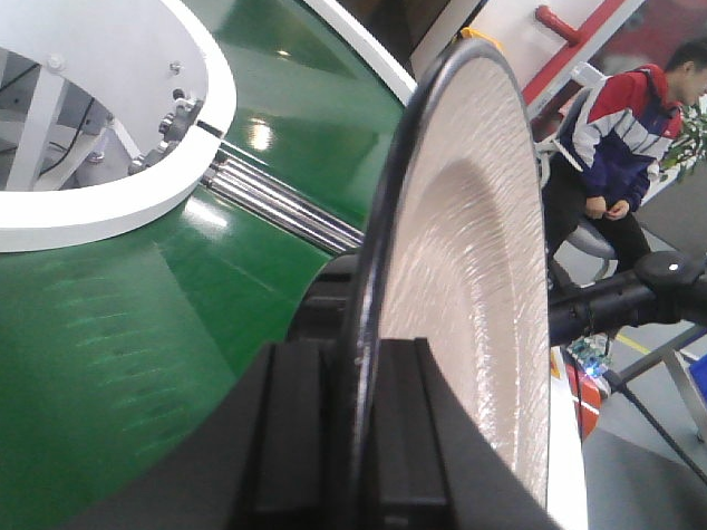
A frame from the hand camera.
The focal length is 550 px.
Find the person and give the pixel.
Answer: 617,144
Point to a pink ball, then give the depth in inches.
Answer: No pink ball in view, so I can't say.
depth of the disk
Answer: 8.8 in
